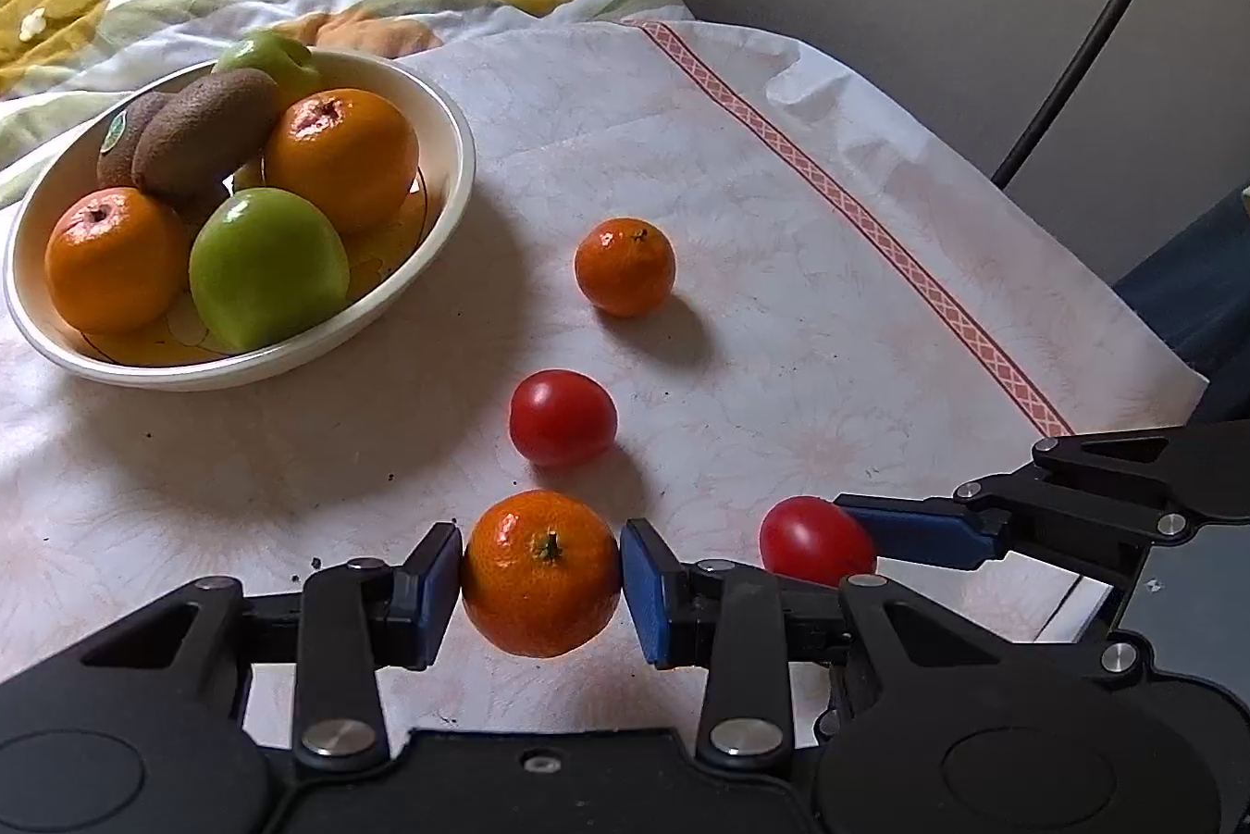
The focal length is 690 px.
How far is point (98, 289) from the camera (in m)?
0.198
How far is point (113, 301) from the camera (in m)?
0.202
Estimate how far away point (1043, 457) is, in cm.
14.6
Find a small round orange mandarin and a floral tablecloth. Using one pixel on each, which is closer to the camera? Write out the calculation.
Small round orange mandarin: at (540, 574), depth ~ 13.4 cm
Floral tablecloth: at (785, 259), depth ~ 28.5 cm
Comparison: 13.4 < 28.5
Closer to the camera: small round orange mandarin
